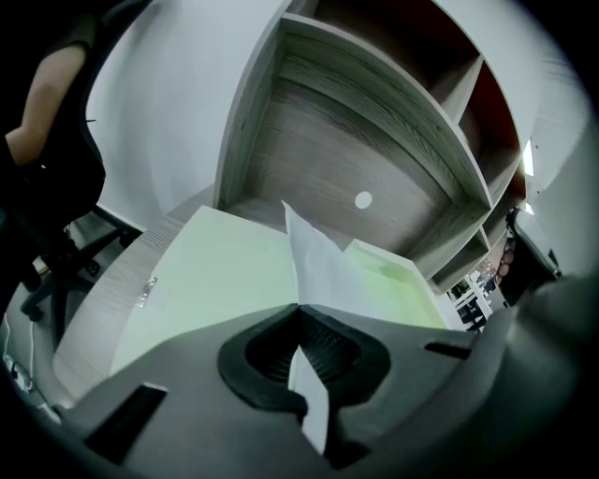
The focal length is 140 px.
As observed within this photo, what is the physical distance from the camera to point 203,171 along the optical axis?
1.023ft

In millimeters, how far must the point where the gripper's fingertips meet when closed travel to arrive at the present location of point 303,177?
295

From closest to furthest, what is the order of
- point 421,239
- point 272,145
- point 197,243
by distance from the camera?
point 197,243
point 272,145
point 421,239

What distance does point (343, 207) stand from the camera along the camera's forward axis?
369 mm

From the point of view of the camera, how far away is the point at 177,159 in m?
0.285

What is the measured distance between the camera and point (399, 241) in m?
0.433

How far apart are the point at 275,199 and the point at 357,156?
229 millimetres

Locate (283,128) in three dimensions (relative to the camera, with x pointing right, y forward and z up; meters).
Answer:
(-0.034, 0.258, 0.237)

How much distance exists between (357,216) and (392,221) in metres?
0.123

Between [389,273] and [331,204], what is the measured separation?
0.760 feet

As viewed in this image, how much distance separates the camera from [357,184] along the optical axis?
0.330 meters

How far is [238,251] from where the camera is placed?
7.59 inches

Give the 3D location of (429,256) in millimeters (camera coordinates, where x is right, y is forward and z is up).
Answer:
(440, 377, -62)

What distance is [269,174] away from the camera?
1.054 ft

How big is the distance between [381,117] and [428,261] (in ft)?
1.486

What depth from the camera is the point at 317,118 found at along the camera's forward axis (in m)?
0.242

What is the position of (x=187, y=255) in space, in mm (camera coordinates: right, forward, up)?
(-141, 152, -22)

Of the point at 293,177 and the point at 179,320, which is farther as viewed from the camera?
the point at 293,177

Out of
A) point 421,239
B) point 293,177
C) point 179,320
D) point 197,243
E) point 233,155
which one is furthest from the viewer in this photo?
point 421,239

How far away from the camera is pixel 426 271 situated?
0.373 meters

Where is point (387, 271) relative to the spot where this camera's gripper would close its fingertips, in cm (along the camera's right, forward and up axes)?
(20.8, 19.5, -2.8)

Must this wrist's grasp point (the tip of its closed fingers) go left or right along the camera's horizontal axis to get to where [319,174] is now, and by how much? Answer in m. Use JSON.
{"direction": "right", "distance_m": 0.041}

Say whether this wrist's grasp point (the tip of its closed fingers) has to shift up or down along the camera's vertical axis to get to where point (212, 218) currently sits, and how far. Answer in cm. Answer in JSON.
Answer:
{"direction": "up", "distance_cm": 8.6}

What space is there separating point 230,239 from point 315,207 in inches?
9.52

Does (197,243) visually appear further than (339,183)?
No

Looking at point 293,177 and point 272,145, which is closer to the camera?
point 272,145

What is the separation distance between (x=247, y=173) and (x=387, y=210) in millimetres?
396
